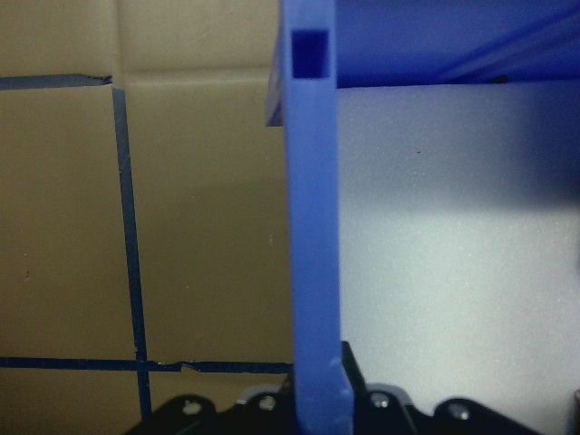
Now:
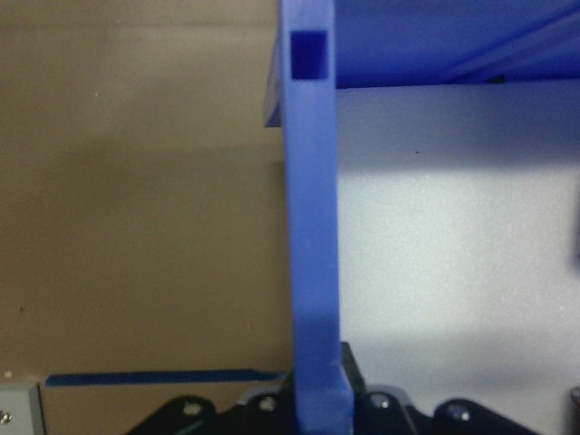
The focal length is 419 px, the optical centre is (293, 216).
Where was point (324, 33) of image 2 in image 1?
moved
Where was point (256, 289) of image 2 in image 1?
out of view
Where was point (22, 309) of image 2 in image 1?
out of view
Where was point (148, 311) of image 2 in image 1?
out of view
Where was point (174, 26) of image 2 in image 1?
out of view
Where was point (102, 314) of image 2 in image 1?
out of view
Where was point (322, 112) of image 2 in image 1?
moved
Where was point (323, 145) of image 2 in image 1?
moved
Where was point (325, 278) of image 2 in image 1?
moved
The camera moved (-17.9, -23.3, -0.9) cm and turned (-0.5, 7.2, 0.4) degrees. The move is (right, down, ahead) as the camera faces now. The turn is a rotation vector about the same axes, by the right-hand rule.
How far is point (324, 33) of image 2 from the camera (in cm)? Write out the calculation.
Same point in image 1: it moved, so can't triangulate
Depth by eye ≈ 9.4 cm
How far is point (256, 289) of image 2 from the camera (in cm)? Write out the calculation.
Same point in image 1: out of view, so can't triangulate
Depth by eye ≈ 30.4 cm
